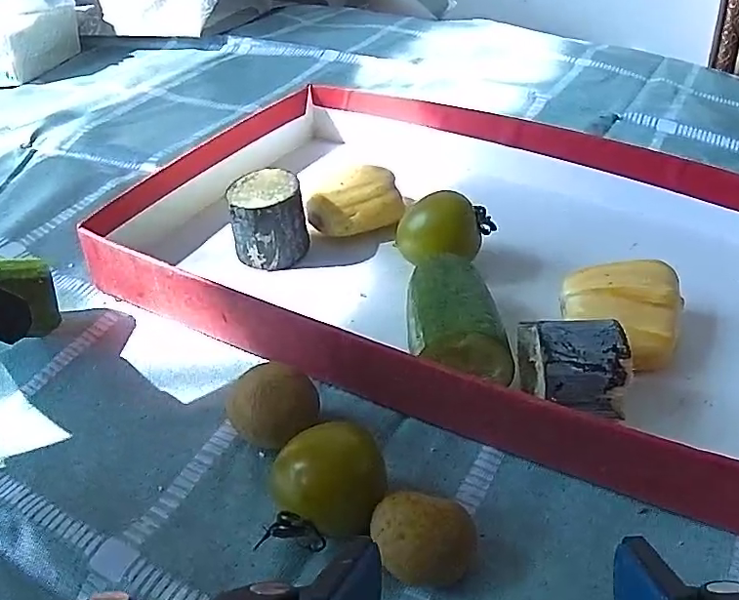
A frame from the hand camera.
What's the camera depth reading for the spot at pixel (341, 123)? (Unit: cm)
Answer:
43.3 centimetres
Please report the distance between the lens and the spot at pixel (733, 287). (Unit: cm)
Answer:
30.3 centimetres
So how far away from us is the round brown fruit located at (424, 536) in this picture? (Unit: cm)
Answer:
18.9 centimetres
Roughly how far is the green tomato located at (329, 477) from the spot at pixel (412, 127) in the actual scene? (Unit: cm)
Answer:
25.9 centimetres
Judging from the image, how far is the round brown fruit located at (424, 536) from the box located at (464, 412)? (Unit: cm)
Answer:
5.7 centimetres
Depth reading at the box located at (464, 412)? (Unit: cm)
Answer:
23.6 centimetres
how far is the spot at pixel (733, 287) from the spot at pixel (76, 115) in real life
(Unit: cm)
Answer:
46.2 centimetres
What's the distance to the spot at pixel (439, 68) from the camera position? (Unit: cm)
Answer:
54.9 centimetres
